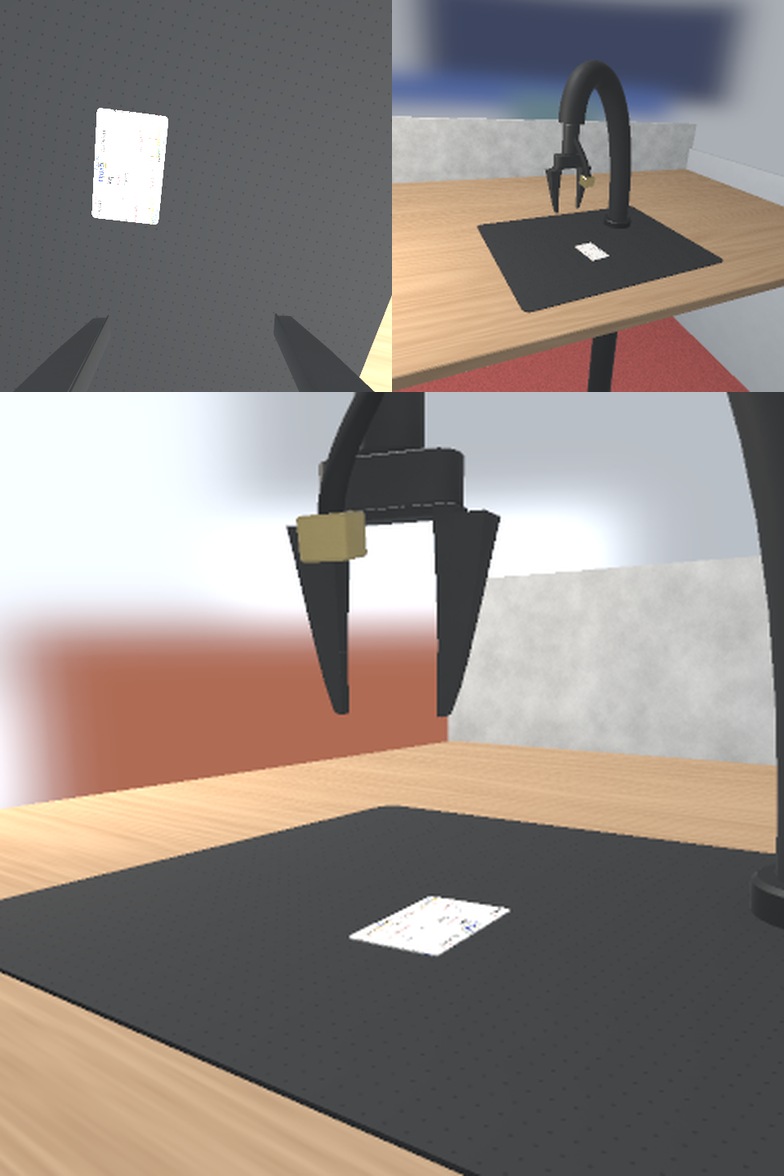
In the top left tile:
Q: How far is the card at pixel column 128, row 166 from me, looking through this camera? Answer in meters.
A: about 0.19 meters
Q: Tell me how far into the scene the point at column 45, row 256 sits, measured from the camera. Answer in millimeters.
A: about 202 millimeters
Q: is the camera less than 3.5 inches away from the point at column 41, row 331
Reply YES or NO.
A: NO
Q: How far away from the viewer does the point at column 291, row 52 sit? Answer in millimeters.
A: about 179 millimeters
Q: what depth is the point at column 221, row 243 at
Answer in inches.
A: about 8 inches
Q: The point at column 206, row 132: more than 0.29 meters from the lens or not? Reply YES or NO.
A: NO
